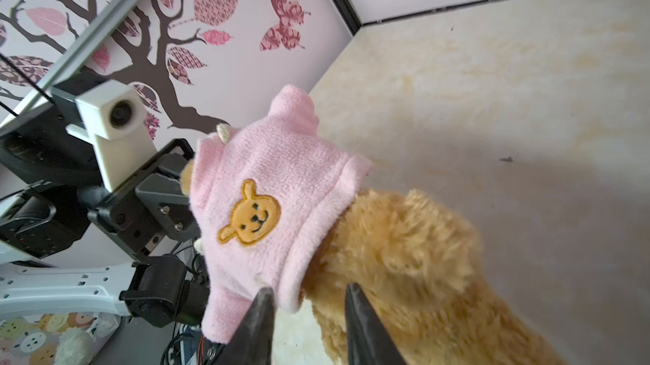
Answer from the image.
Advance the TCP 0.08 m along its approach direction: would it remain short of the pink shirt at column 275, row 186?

no

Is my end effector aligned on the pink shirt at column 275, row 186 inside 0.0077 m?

no

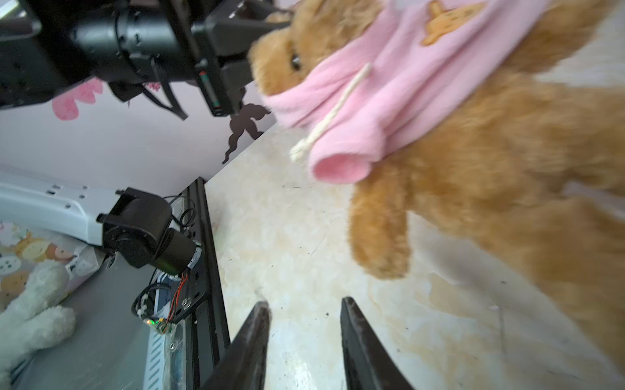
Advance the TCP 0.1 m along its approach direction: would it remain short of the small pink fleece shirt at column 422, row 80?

no

